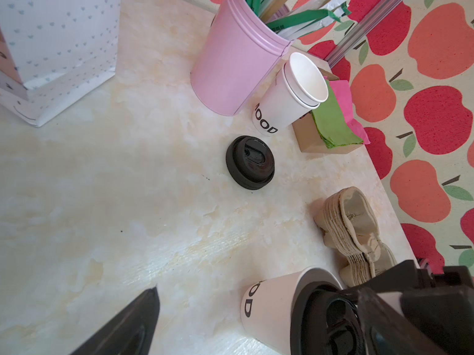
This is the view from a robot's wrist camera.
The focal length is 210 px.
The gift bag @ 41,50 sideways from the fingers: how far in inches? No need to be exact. Left by 7 inches
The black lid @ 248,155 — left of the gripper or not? Yes
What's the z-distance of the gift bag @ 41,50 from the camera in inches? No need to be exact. About 6 inches
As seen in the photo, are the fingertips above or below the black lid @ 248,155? Below
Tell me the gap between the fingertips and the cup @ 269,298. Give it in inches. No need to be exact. About 6 inches
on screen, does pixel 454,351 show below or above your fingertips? Below
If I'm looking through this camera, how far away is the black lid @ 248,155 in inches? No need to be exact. About 13 inches
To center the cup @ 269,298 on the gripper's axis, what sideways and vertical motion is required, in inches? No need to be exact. Right by 1 inch; down by 5 inches
